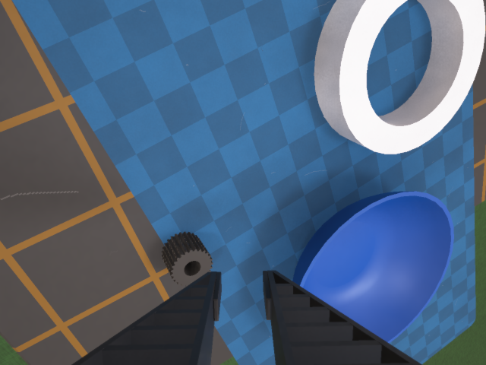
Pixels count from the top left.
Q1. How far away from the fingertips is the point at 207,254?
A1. 72 millimetres

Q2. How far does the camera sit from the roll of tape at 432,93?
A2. 265 millimetres

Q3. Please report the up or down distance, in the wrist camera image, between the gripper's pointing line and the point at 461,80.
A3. up: 82 millimetres

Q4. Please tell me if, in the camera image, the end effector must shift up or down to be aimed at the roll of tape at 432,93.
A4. up

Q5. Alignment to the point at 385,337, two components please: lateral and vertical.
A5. right: 114 millimetres, then down: 114 millimetres

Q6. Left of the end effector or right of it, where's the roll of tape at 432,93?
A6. right

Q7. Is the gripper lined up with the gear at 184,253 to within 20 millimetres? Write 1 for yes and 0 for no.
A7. 0

